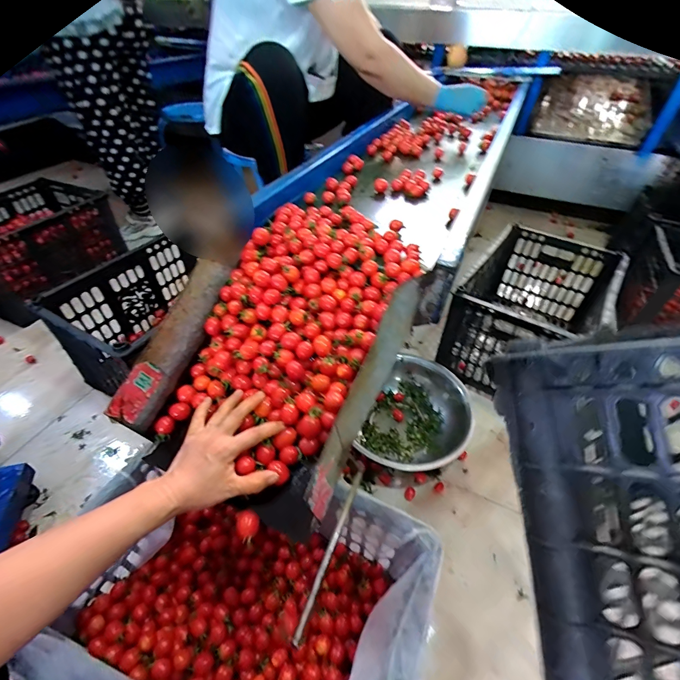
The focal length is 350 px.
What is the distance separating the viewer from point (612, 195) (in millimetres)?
1431

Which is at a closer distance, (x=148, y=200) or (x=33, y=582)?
(x=33, y=582)

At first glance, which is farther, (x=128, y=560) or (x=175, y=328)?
(x=128, y=560)

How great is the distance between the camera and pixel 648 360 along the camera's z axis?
0.734 ft

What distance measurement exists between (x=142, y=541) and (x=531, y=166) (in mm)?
1837

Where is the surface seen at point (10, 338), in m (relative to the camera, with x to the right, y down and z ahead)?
(-0.943, -0.004, 1.010)

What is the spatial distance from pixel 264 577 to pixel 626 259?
1.134m

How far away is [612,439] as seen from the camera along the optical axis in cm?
24.4

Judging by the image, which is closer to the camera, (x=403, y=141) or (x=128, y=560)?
(x=128, y=560)

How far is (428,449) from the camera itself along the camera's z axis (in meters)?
0.859

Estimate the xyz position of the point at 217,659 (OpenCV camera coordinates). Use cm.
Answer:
(-18.1, 46.9, 51.8)

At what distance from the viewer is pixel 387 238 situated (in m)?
0.574

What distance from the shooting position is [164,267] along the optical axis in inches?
41.35

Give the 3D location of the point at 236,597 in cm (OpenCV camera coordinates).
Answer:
(-16.7, 41.4, 56.7)

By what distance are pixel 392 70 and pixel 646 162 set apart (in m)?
1.120

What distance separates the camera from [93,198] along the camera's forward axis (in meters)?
1.182

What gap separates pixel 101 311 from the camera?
36.93 inches

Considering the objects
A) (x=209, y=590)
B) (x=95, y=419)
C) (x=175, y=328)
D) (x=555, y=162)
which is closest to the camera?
(x=175, y=328)

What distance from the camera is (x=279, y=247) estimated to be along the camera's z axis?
0.580m

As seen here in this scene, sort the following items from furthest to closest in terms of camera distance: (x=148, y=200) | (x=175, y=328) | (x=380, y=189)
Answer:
1. (x=148, y=200)
2. (x=380, y=189)
3. (x=175, y=328)

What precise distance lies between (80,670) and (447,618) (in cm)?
55.6

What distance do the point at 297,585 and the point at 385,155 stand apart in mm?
925
